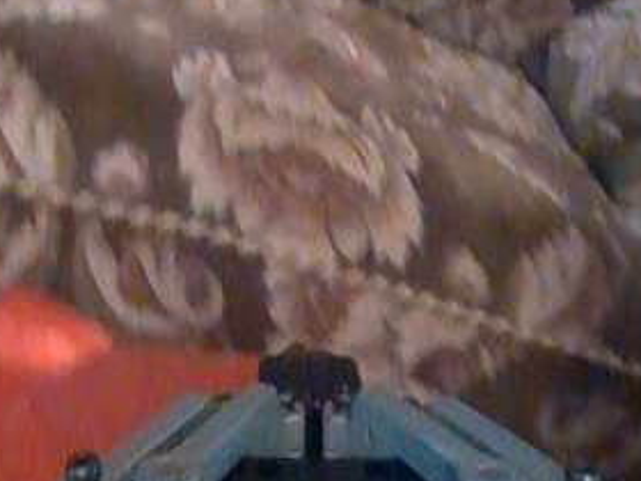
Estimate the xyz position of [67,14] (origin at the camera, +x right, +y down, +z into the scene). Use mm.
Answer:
(-264, -176, 746)

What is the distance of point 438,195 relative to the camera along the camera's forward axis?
2.473 feet

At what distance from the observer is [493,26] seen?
1.206m

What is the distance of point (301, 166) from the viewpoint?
0.705 m

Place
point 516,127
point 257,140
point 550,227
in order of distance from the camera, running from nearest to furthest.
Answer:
point 257,140 → point 550,227 → point 516,127

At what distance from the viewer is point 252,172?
0.682m

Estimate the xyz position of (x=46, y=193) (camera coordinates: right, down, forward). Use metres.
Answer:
(-0.234, -0.030, 0.623)

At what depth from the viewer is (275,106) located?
74.9cm

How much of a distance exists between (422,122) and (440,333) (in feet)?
0.756

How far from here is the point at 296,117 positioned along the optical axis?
74.7cm

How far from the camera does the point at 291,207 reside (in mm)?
683

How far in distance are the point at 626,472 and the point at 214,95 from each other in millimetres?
496

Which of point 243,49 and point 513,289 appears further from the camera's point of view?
point 243,49

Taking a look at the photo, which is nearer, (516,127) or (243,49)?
(243,49)

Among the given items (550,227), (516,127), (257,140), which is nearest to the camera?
(257,140)

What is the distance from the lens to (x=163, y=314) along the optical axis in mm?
665

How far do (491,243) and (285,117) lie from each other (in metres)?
0.222

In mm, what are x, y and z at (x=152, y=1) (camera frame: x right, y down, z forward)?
(-200, -213, 856)

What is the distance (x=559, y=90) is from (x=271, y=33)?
46.6cm

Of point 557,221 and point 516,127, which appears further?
point 516,127

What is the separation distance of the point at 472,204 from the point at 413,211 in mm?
79

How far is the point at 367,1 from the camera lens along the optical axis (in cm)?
116.7

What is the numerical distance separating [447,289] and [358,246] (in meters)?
0.089
